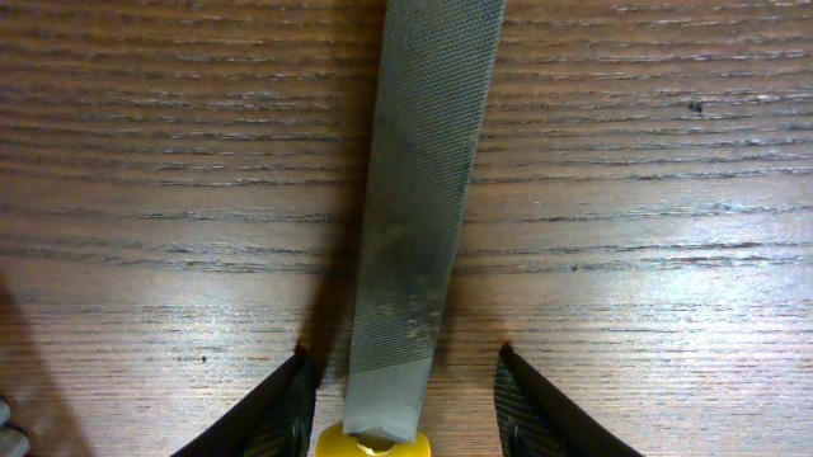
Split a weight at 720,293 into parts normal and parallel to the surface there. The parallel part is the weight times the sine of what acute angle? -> 0 deg
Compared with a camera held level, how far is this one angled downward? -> 62 deg
